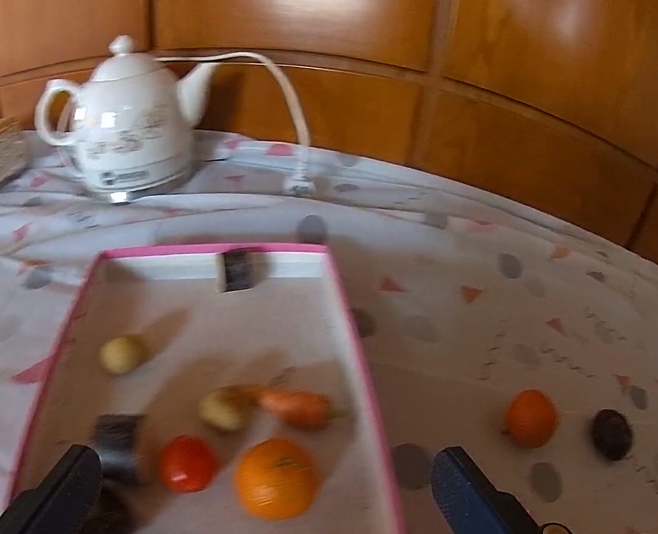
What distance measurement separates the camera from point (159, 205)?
15.99 inches

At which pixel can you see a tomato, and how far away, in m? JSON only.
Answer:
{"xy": [188, 463], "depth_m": 0.163}

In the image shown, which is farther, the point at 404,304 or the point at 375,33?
the point at 375,33

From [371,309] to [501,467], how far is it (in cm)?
15.8

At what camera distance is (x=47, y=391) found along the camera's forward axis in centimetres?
17.7

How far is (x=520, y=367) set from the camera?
29.8 cm

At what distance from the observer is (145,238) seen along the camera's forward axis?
34.1 centimetres

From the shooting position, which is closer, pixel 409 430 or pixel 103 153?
pixel 409 430

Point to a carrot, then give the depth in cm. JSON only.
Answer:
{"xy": [298, 407], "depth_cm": 20.7}

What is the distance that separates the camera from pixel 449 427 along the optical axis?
236 millimetres

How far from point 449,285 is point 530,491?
20.6cm

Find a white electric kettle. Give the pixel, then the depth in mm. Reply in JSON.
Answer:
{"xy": [134, 134], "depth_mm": 380}

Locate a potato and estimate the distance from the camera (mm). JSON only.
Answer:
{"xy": [227, 409], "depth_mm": 193}

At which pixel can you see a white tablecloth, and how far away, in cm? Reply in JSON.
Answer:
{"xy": [494, 295], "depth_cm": 37.2}

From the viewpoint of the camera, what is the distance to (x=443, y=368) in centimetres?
27.9

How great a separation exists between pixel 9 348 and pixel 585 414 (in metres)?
0.469

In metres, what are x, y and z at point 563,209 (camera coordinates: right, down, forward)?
(0.350, -0.098, 0.514)

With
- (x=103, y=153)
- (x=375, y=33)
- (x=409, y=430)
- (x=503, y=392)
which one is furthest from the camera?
(x=375, y=33)

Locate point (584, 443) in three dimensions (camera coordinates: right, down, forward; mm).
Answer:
(209, 124, 242)

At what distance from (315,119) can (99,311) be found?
0.376 meters

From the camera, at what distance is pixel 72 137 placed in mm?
398

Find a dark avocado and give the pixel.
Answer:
[612,433]

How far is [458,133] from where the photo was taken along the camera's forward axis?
1.617ft
